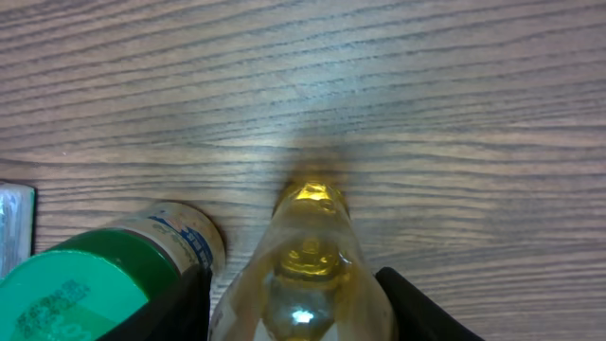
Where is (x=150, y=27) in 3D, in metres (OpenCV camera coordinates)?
(-0.090, -0.084, 0.181)

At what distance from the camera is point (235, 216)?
18.9cm

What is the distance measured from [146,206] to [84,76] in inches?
3.47

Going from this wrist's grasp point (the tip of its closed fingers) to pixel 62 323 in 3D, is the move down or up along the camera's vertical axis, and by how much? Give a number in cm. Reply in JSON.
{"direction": "down", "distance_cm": 2.2}

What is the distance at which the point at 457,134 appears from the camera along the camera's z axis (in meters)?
0.179

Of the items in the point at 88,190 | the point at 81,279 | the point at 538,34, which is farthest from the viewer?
the point at 88,190

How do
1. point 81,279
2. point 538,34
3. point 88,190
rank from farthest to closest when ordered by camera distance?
point 88,190, point 538,34, point 81,279

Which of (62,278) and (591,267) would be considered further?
(591,267)

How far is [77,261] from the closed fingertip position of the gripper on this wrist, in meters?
0.081

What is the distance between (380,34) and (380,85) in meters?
0.029

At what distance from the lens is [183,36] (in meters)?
0.181

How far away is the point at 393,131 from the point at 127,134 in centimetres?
16.1

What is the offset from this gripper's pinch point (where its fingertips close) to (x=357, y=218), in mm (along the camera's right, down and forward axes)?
(35, -5, 91)

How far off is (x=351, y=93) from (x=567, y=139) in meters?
0.127

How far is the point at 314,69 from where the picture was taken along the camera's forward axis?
0.179 meters

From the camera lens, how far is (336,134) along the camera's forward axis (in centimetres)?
18.2

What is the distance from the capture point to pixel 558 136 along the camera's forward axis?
0.576 ft

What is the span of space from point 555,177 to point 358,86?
12.7cm

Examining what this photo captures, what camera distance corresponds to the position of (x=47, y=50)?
185 millimetres

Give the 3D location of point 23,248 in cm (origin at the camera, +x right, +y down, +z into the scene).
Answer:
(-17.3, 5.0, 19.0)

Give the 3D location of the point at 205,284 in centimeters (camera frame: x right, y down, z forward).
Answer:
(-2.9, 3.5, 9.3)

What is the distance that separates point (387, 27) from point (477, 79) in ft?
0.195

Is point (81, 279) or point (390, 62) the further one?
point (390, 62)

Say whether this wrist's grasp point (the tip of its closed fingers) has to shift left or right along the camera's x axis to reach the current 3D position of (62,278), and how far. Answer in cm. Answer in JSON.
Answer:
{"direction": "left", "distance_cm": 8.6}

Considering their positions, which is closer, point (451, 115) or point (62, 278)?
point (62, 278)

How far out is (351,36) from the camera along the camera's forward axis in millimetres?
177

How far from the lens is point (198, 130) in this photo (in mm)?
185
